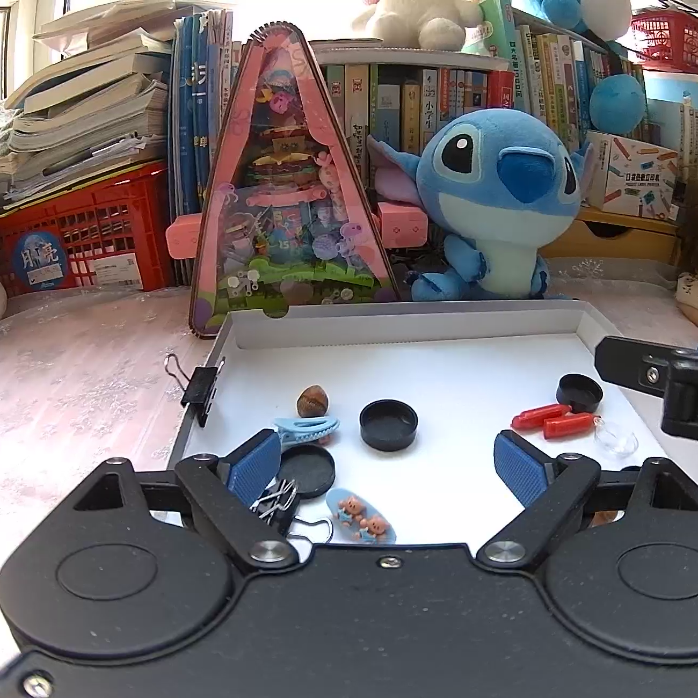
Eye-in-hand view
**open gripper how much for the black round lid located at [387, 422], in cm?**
3.3 cm

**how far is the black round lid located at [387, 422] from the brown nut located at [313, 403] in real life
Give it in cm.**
4.5 cm

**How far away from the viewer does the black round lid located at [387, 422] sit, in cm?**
23.2 cm

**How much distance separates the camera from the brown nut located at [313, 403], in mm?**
232 mm

